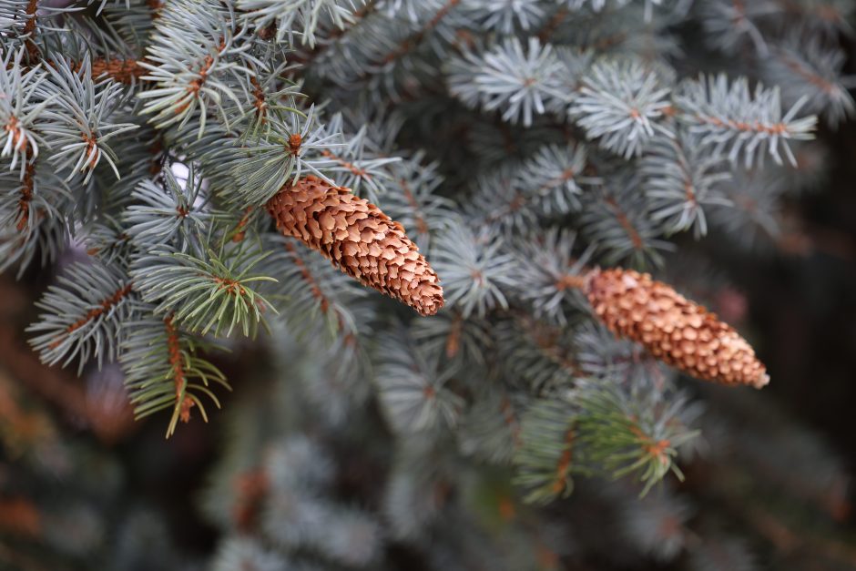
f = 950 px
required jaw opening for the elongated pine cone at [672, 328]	2.5 centimetres.
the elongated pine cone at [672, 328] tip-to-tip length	8.3 centimetres.
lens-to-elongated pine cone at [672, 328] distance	37.2 centimetres.
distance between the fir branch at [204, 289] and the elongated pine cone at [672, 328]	17.9 centimetres.
